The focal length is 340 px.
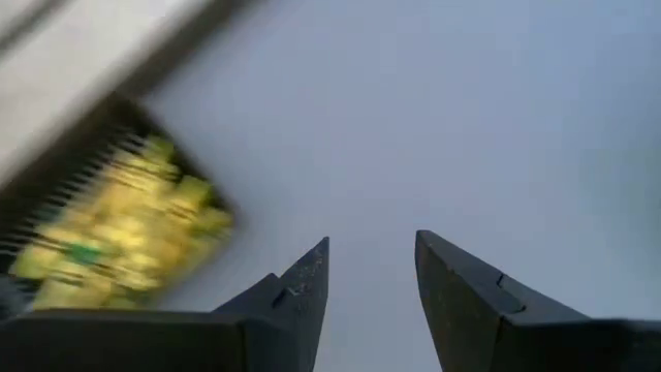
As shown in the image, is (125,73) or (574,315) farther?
(125,73)

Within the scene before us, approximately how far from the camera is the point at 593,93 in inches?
9.81

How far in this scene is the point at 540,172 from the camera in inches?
9.31

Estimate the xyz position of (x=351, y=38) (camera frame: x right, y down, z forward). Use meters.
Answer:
(0.014, -0.117, 0.260)

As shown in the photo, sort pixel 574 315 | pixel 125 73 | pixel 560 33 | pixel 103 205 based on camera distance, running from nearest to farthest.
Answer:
pixel 574 315, pixel 103 205, pixel 125 73, pixel 560 33

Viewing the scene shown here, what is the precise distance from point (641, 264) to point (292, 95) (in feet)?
0.879

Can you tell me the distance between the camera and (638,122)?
24.4 centimetres

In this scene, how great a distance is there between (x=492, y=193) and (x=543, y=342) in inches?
8.07

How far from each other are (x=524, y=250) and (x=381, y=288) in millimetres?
100

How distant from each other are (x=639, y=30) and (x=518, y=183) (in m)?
0.164

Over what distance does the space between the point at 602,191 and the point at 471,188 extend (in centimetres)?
9.3

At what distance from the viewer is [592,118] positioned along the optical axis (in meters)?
0.245

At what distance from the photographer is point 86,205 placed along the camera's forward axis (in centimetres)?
21.1

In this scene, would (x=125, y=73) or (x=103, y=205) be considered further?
(x=125, y=73)

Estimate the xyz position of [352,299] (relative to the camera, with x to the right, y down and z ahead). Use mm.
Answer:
(13, 72, 220)

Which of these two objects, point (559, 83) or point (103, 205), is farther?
point (559, 83)

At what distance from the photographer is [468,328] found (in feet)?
0.223

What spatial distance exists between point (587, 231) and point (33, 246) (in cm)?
36.6

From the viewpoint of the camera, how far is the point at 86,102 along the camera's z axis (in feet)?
0.814

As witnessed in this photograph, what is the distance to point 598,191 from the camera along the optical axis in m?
0.233

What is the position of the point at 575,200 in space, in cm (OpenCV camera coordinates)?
(17.0, 0.8, 23.2)

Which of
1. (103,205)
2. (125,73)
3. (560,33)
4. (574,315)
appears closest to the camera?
(574,315)

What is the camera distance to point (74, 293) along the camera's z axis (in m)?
0.193
